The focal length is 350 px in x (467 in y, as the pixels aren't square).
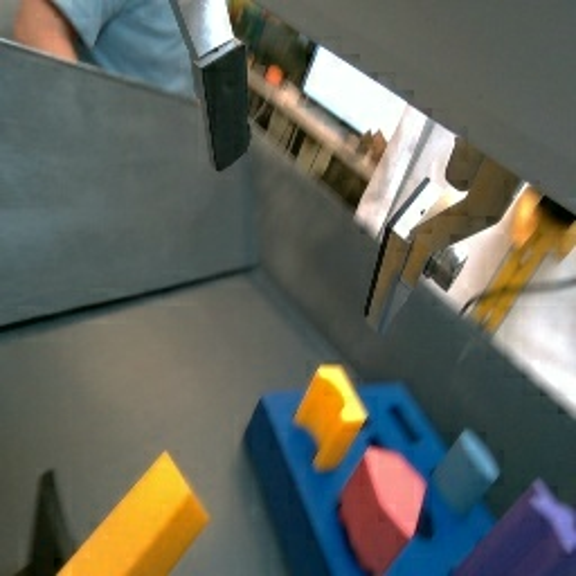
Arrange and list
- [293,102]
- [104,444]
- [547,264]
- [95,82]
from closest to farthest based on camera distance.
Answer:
[104,444]
[95,82]
[547,264]
[293,102]

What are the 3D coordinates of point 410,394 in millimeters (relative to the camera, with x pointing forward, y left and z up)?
(502, -185, -115)

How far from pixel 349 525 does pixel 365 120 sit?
193.9 cm

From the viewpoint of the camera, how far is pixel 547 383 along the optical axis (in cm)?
51.4

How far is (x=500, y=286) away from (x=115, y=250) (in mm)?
517

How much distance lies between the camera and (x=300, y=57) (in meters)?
3.294

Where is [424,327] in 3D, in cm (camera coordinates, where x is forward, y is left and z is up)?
(49.9, -20.3, -4.2)

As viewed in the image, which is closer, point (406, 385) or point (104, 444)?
point (104, 444)

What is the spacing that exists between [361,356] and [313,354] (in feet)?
0.239

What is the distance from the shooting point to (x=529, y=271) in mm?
479

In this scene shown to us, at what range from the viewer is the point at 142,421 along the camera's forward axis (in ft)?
1.066

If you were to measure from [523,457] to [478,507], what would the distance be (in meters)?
0.105

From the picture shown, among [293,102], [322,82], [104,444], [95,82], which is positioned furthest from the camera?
[322,82]

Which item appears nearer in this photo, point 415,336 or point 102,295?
point 102,295

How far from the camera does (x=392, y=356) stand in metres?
0.516

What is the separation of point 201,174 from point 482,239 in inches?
17.31

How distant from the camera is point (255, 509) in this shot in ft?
1.049

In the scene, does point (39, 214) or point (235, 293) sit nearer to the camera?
point (39, 214)

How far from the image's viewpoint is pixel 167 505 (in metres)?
0.146

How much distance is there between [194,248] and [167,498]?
0.383 metres

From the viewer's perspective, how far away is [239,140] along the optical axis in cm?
16.4

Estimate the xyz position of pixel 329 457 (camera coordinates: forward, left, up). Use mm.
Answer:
(312, -43, -114)

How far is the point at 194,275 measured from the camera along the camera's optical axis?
0.500m
